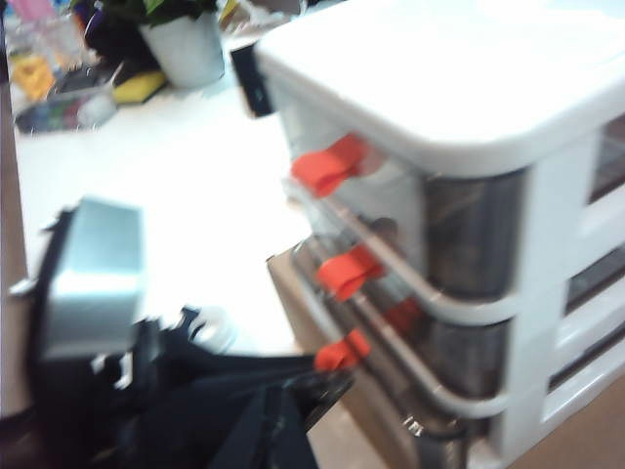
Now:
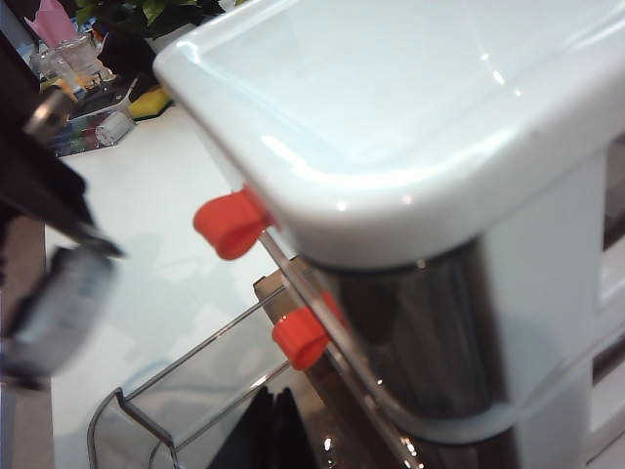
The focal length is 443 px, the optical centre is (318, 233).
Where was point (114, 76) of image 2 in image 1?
[97, 60]
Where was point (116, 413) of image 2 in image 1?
hidden
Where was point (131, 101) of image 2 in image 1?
[115, 85]
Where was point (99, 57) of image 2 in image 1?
[85, 39]
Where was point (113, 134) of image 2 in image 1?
[96, 115]
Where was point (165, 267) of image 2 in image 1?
[157, 244]
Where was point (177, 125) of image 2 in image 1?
[163, 114]
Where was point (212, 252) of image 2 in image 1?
[205, 233]
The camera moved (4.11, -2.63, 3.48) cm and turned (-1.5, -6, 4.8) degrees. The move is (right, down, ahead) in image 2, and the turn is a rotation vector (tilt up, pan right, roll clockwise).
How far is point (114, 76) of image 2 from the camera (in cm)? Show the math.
Same point in image 1: (97, 60)
Lens distortion: small
Without the rotation = (97, 60) rotated by (1.5, 6, -4.8) degrees = (137, 72)
Shift in x = 137 - 114 = 23 px
Pixels from centre = 137 - 318 = -181 px
Depth = (focal length * move right - pixels from centre * move ahead) / shift = (443 * 4.11 - (-181) * 3.48) / 23 = (1820.73 - (-629.88)) / 23 = 2450.61 / 23 = 106.5 cm
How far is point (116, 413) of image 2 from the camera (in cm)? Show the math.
Same point in image 1: hidden, so can't triangulate
Depth by eye ≈ 36.9 cm
